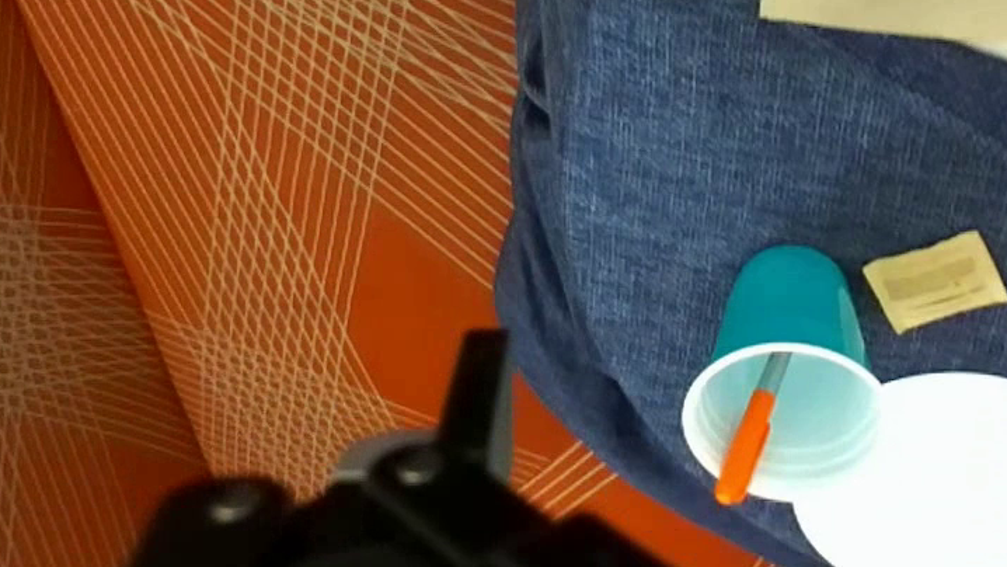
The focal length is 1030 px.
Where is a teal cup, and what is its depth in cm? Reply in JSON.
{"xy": [787, 315], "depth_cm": 48.9}
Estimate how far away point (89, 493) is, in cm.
94.8
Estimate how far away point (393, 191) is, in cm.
88.9
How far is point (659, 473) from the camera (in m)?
0.90
